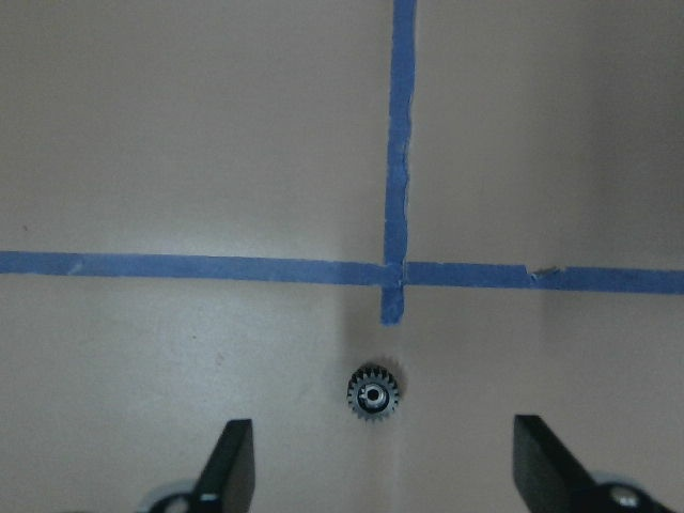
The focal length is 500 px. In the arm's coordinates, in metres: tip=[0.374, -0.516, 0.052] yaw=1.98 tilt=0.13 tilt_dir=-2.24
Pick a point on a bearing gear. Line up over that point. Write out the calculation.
Bearing gear: at (371, 389)
Spot straight below the gripper: (380, 393)
Offset right in the picture ≈ -0.004 m
Offset up in the picture ≈ 0.002 m
Picture right, in the arm's axes = (cos(yaw), sin(yaw)) = (cos(1.98), sin(1.98)) = (-0.398, 0.917)
Picture up, in the arm's axes = (-sin(yaw), cos(yaw)) = (-0.917, -0.398)
Move = offset right × picture right + offset up × picture up = -0.004 × (-0.398, 0.917) + 0.002 × (-0.917, -0.398) = (0.000, -0.004) m
Goal = tip + move = (0.374, -0.516) + (0.000, -0.004) = (0.374, -0.520) m
Distance to move = √(0.000² + (-0.004)²) = 0.004 m
Lined up already (within 0.02 m)? 0.004 < 0.02, so yes
